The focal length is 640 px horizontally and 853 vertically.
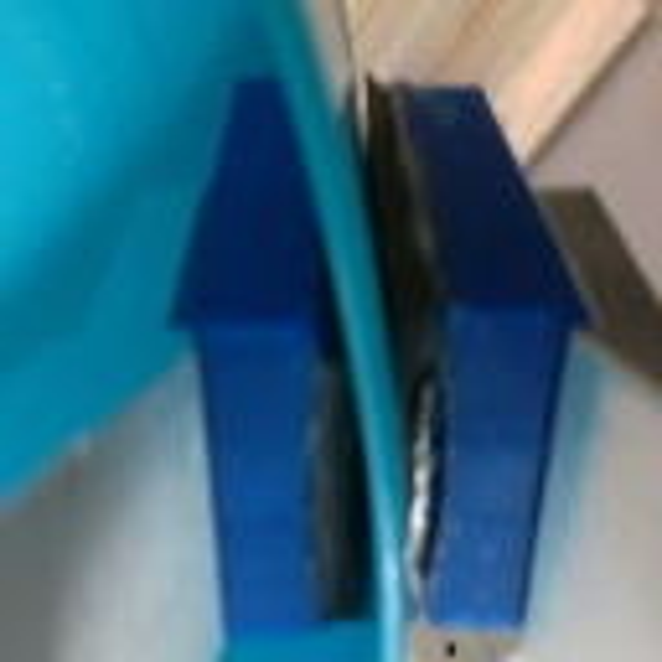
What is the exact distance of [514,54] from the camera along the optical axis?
2.227ft

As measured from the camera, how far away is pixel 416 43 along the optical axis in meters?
0.657

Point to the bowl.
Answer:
(106, 235)

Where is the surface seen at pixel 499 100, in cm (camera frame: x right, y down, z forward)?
(18.2, -18.7, 70.1)

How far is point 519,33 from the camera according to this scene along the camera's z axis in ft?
2.197

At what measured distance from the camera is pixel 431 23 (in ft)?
2.131

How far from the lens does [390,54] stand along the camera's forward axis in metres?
0.658

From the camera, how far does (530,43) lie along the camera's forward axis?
2.222 feet

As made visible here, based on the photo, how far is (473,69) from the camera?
679 mm

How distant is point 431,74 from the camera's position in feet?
2.212
